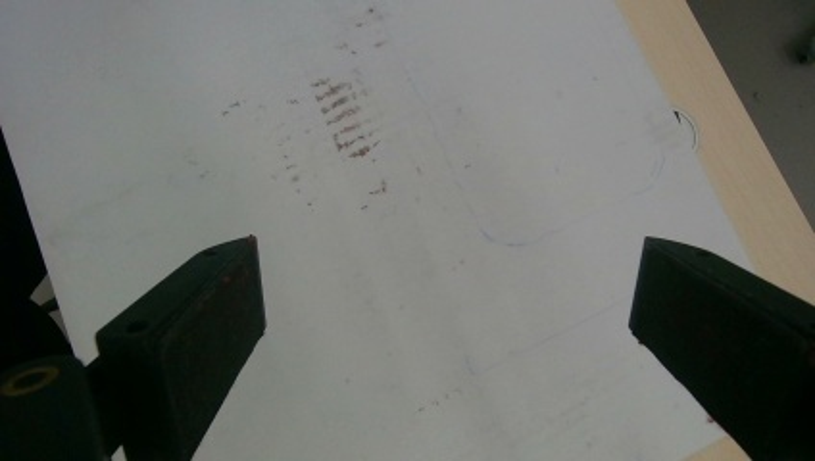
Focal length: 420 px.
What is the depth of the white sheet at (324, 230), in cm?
33.1
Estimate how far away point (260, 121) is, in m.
0.33
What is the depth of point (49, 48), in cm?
31.9
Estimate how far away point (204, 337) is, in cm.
7.1
